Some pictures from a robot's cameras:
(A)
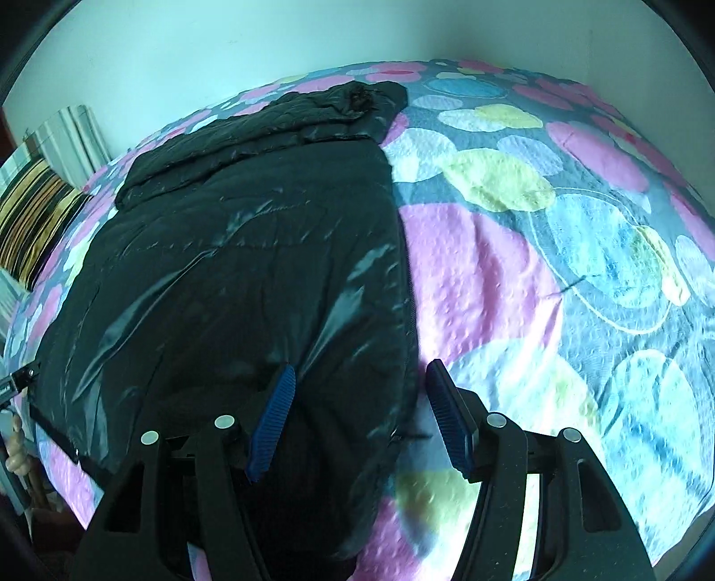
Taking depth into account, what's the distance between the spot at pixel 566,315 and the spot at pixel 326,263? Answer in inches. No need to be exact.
5 inches.

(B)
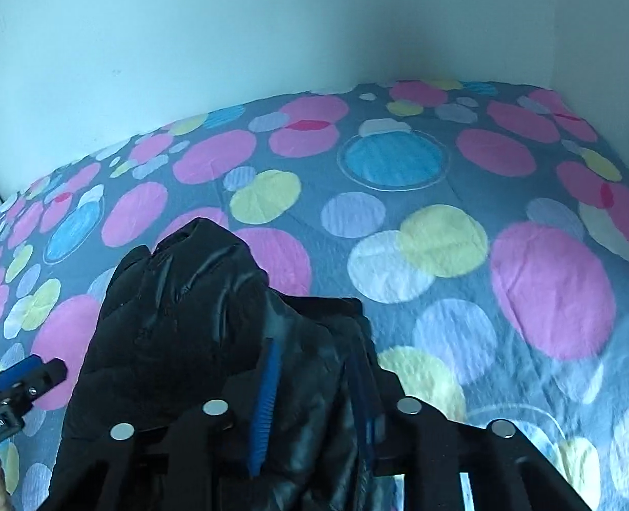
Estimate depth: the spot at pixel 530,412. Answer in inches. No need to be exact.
7 inches.

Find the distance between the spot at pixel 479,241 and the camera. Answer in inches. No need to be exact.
12 inches.

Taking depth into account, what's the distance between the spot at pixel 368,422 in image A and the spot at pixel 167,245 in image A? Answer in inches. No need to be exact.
7 inches.

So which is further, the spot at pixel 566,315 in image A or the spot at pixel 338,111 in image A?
The spot at pixel 338,111 in image A.

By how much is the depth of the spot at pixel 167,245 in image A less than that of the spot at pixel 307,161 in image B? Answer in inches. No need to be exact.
12 inches.

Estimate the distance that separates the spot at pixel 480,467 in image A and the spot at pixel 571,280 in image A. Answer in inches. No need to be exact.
5 inches.

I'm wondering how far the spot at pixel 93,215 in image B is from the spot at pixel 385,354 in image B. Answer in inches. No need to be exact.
22 inches.

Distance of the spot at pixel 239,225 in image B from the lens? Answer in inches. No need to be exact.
15 inches.

